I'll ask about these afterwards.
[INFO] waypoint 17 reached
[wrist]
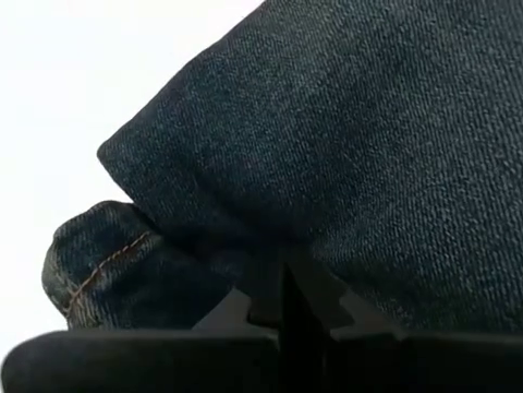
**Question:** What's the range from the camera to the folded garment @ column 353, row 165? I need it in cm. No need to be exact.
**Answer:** 11

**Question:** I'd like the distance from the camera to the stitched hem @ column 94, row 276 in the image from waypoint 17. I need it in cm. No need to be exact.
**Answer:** 10

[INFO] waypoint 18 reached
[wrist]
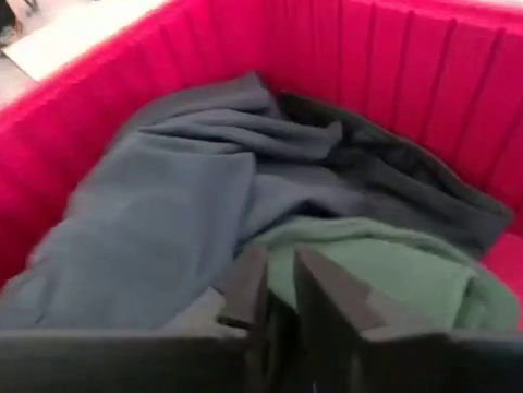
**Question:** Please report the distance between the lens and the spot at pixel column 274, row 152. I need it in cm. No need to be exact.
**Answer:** 32

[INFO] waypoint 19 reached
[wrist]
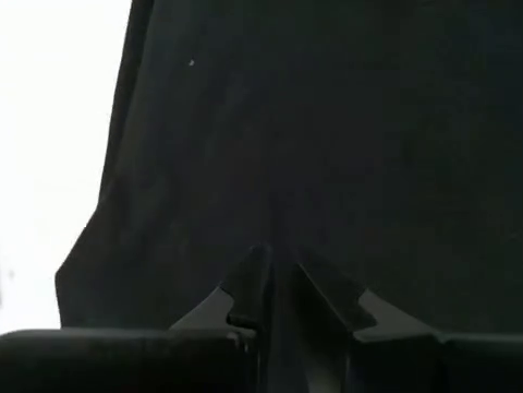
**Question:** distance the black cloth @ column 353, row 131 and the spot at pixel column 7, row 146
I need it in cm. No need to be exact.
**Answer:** 24

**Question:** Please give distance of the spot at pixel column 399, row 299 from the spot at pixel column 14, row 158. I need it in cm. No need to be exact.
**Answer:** 26

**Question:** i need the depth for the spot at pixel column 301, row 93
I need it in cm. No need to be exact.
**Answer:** 17

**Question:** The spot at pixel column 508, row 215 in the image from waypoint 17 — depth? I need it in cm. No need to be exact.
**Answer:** 10

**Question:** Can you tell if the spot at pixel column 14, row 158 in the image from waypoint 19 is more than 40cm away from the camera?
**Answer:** no

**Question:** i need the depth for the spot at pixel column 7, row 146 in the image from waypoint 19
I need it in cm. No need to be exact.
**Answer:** 25

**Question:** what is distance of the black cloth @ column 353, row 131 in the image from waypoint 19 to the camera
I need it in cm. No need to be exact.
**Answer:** 16

